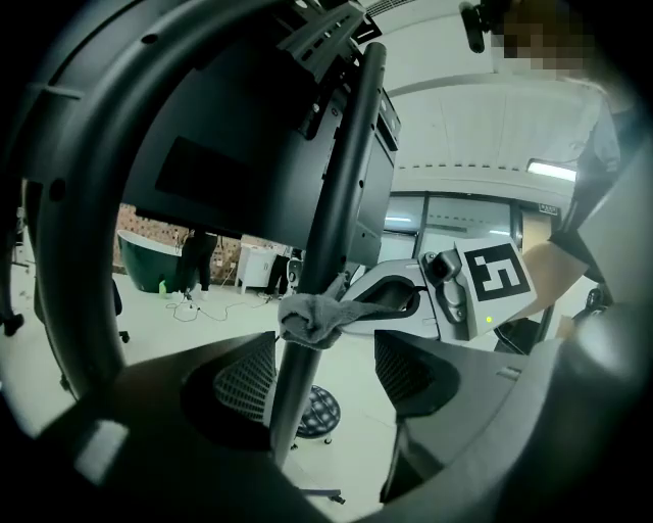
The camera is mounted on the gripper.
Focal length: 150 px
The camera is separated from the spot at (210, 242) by 162.7 centimeters.
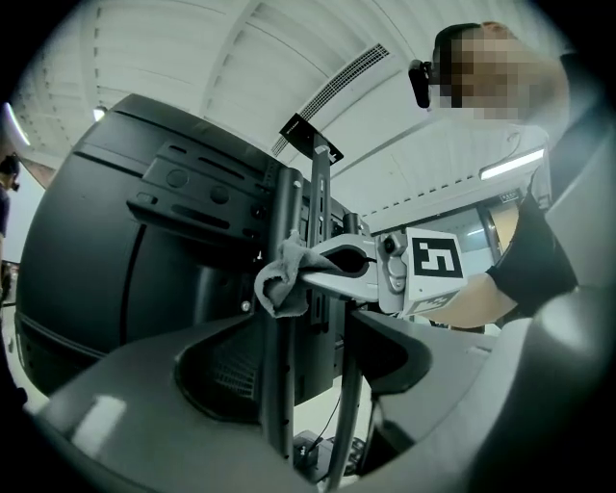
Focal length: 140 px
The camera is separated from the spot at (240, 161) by 32.5 centimeters.
